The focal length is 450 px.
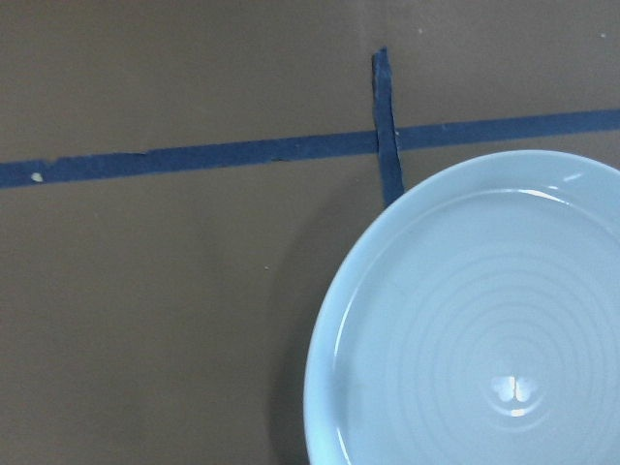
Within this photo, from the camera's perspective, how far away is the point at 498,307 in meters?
0.187

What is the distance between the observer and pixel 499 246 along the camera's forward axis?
0.612ft

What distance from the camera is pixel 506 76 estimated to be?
20.4 cm

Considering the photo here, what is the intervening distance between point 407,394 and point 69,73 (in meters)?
0.184

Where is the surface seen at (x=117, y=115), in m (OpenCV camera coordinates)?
(-0.076, -0.047, 0.177)

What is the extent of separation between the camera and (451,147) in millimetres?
198

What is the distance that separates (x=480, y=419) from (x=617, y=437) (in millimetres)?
61

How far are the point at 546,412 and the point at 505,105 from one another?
0.134 meters

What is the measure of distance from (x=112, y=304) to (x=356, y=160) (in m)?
0.113

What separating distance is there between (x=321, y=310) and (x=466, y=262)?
63 mm

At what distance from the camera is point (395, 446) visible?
178mm

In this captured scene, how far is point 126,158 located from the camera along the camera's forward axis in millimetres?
176

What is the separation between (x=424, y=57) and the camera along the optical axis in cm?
19.8

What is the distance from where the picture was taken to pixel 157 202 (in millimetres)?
177

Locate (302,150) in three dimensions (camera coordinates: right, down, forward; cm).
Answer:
(-0.3, -3.5, 18.7)

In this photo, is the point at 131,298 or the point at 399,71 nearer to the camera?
the point at 131,298

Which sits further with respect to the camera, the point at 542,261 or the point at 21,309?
the point at 542,261

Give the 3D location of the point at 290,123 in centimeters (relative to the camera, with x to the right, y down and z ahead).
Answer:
(-0.8, -4.6, 18.7)

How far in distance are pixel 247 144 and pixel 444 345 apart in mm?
114

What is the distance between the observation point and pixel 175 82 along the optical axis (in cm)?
18.1
